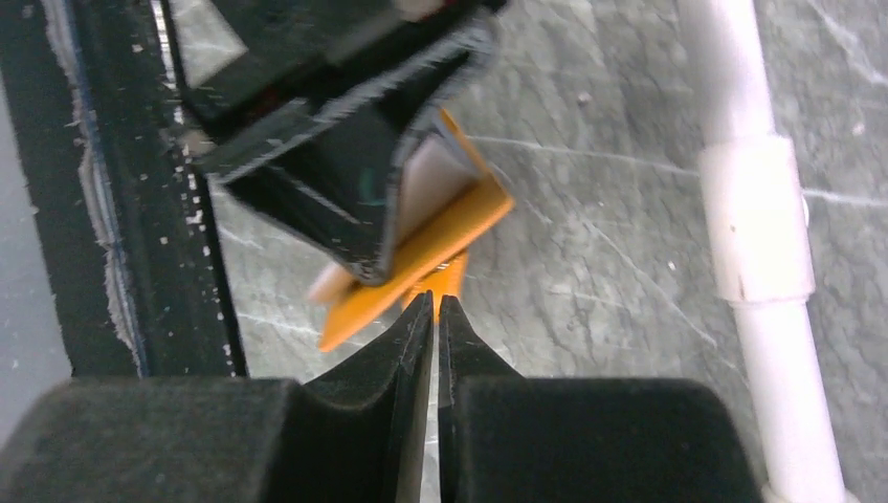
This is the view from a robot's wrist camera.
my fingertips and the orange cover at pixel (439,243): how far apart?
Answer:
4.2 centimeters
